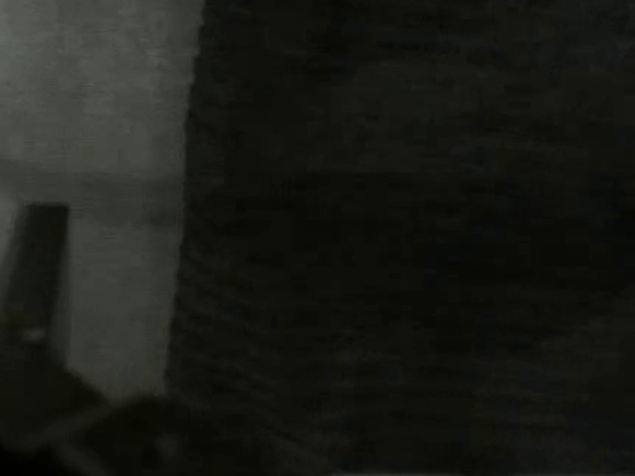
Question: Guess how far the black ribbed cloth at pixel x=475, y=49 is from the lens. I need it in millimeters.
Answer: 198 mm

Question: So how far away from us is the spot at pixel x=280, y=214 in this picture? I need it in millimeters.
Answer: 226 mm

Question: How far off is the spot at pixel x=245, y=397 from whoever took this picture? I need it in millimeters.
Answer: 246 mm

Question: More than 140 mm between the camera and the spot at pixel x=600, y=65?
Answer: yes

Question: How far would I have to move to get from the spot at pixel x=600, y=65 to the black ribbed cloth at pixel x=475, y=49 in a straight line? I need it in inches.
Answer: 0.8 in

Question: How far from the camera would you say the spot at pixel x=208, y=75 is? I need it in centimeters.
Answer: 22.0 cm

